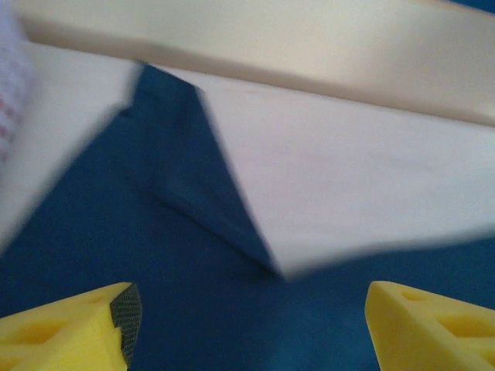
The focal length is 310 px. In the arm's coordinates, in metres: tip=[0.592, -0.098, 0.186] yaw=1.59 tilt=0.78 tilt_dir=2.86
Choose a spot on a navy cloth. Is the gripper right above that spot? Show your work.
Navy cloth: pixel (145, 210)
Where the gripper would land: (196, 285)
Error right in the picture ≈ -0.043 m
Error up in the picture ≈ 0.058 m
Picture right, in the arm's axes = (cos(yaw), sin(yaw)) = (cos(1.59), sin(1.59)) = (-0.019, 1.000)
Picture up, in the arm's axes = (-sin(yaw), cos(yaw)) = (-1.000, -0.019)
Move = error right * picture right + error up * picture up = -0.043 * (-0.019, 1.000) + 0.058 * (-1.000, -0.019) = (-0.057, -0.044) m
Goal = tip + move = (0.592, -0.098) + (-0.057, -0.044) = (0.535, -0.142) m
Distance to move = sqrt((-0.057)^2 + (-0.044)^2) = 0.072 m
Lined up (within 0.02 m)? 0.072 >= 0.02, so no
